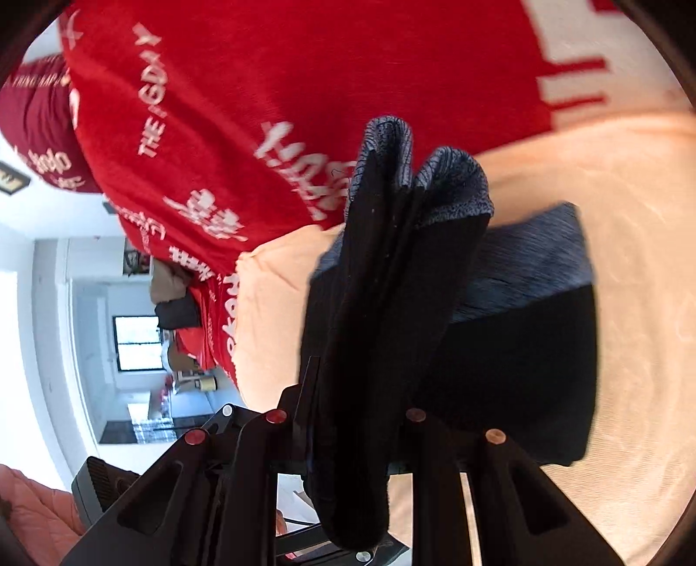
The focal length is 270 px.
What's the range from the camera to the spot at pixel (272, 223)?
18.5 in from the camera.
Which object has the greater depth, the spot at pixel (370, 462) or the spot at pixel (134, 185)?
The farther one is the spot at pixel (134, 185).
Work out how far the spot at pixel (168, 268) is from the camera's viewpoint.
Looks like 51.3 in.
Depth reading at the spot at pixel (430, 308)?
2.8 in, roughly.
Let me know the depth of the spot at pixel (466, 219).
I'd say 2.6 in.
camera to the spot at pixel (224, 254) distance pls
The camera is 27.6 in from the spot at pixel (224, 254).
Any idea how far the spot at pixel (370, 462) is from the spot at pixel (134, 185)?
approx 25.4 in
